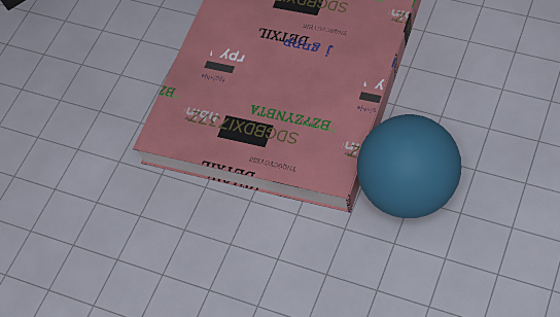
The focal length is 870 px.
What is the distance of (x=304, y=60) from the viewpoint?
0.663 meters

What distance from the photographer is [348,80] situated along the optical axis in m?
0.647

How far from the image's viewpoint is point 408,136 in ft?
1.832

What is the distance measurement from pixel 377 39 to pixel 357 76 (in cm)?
3.7

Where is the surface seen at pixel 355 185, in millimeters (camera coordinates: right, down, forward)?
(53, 19, 611)

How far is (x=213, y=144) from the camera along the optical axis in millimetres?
636

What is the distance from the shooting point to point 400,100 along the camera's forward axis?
658 mm

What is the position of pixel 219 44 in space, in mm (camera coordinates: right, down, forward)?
(-47, -88, 682)

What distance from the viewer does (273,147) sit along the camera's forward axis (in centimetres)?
62.7

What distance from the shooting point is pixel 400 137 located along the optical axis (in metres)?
0.559

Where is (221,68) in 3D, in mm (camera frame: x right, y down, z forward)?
(-44, -69, 670)

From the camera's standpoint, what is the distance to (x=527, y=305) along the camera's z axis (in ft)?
1.845

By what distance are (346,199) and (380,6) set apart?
17.0 cm

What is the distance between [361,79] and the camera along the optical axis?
2.119ft
